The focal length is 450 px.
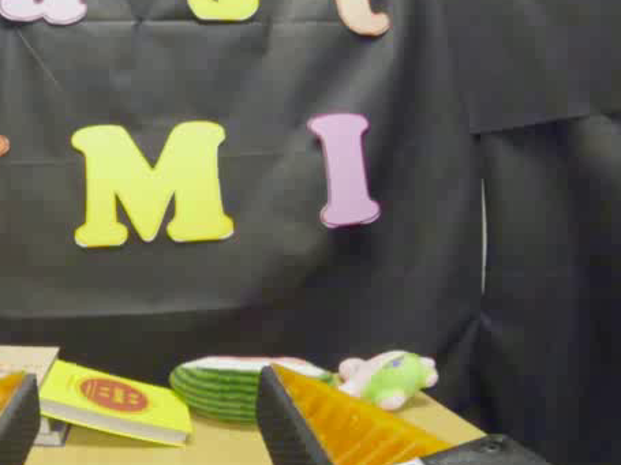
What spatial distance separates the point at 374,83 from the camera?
1.170 m

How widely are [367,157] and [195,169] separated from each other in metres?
0.453

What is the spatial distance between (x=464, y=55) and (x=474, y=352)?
1.028 meters

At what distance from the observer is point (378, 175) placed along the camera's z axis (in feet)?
3.878

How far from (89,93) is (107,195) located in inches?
11.71

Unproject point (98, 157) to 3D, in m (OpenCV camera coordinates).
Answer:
(-0.479, -0.200, 0.932)

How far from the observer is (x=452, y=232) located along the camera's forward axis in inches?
49.60

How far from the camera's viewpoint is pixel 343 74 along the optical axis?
45.57 inches

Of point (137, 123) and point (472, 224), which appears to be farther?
point (472, 224)

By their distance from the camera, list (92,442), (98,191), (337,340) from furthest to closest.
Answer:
(337,340) → (98,191) → (92,442)

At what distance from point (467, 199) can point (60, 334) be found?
3.806 ft

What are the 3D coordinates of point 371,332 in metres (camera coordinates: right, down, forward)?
(0.180, 0.302, 1.187)

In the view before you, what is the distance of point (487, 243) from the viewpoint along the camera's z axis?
129.9 centimetres

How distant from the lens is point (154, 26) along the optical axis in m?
0.982

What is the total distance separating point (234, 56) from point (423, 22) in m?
0.648

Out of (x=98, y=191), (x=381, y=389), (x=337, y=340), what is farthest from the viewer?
(x=337, y=340)

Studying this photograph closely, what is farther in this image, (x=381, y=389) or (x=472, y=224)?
(x=472, y=224)

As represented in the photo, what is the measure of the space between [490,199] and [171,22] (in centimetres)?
105.8

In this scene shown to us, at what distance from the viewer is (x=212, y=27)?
103.5cm

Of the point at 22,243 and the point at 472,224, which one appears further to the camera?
the point at 472,224

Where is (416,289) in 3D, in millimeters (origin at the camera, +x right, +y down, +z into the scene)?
(307, 180, 1229)

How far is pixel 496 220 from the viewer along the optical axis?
1265 mm

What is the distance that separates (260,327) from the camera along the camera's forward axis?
106.6 cm
